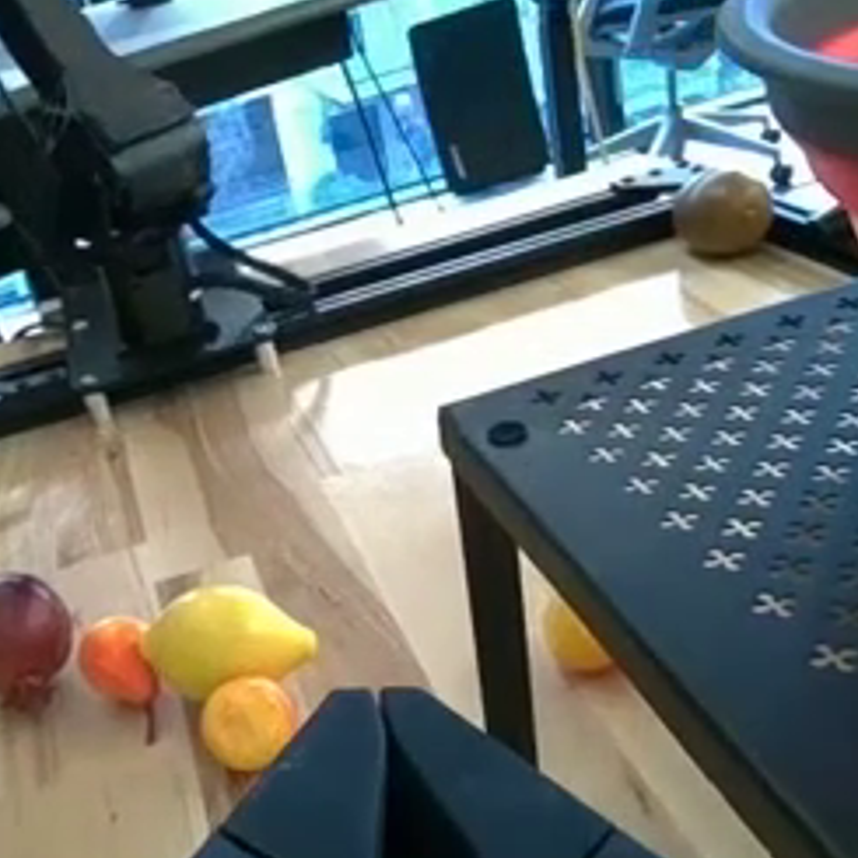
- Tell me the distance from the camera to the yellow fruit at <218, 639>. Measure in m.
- The yellow fruit at <218, 639> sits about 0.404 m away.
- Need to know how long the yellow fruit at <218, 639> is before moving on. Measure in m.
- It's 0.052 m long.
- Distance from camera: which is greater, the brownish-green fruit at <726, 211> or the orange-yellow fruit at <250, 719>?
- The brownish-green fruit, it's more distant.
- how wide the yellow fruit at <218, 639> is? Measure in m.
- That'd be about 0.034 m.
